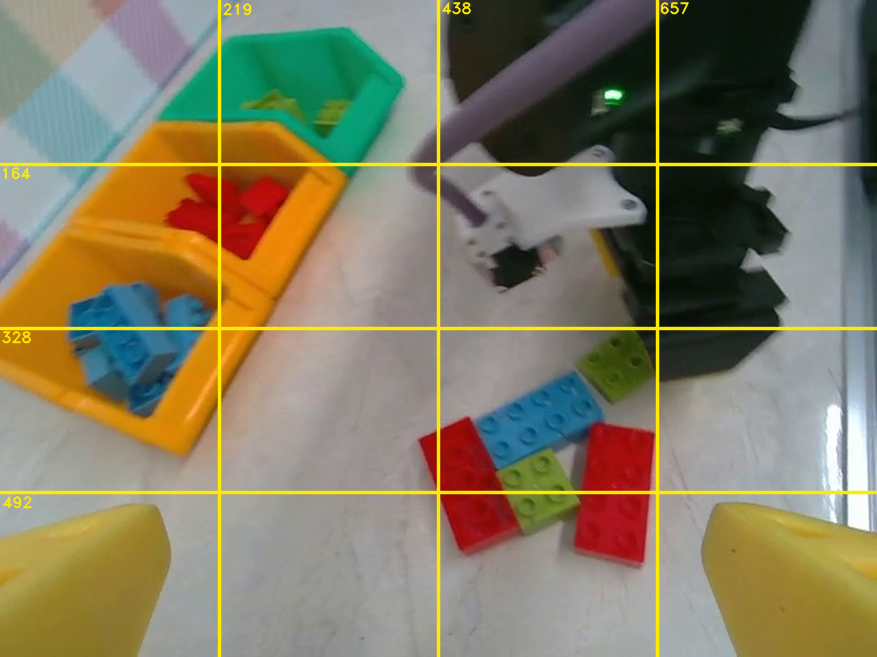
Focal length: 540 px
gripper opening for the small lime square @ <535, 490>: 3.2 cm
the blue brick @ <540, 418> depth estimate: 29.0 cm
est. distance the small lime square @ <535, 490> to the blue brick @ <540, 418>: 3.9 cm
